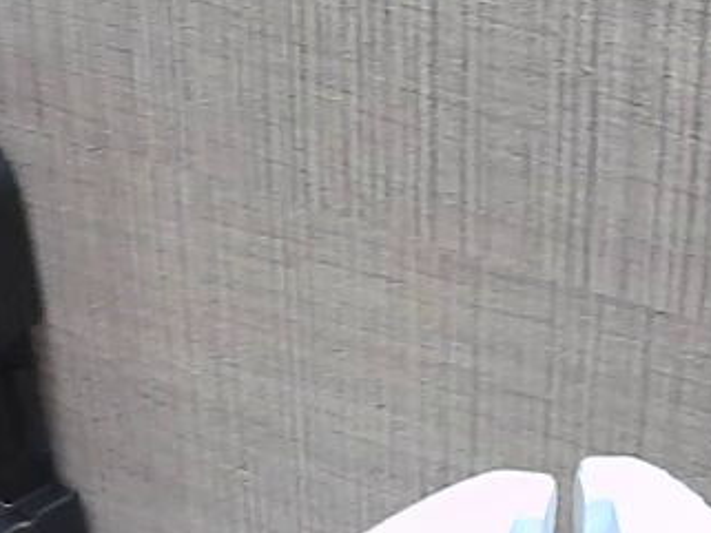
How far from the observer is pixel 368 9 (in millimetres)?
128

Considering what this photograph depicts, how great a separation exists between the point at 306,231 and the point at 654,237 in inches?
1.71

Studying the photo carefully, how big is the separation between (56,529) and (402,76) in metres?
0.09

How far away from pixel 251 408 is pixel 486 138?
0.178ft

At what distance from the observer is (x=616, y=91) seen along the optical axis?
0.378 ft

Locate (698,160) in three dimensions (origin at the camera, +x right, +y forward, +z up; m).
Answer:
(0.033, 0.113, 0.010)

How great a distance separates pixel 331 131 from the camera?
137 mm

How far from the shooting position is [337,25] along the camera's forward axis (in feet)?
0.43

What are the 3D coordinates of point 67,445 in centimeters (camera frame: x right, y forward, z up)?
(-4.5, 18.2, -2.8)

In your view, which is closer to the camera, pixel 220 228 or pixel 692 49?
pixel 692 49

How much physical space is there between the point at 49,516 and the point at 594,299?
3.71 inches

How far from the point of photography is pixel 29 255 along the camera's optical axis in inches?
6.59

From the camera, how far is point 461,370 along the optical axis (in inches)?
5.46

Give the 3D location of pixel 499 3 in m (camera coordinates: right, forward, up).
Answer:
(0.014, 0.119, 0.026)

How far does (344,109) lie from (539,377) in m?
0.04

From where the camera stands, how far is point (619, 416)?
12.9 centimetres

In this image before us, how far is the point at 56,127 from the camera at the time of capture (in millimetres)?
161

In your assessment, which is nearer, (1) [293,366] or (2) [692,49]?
(2) [692,49]

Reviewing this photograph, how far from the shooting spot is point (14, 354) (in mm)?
171

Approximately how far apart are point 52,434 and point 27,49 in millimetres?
60
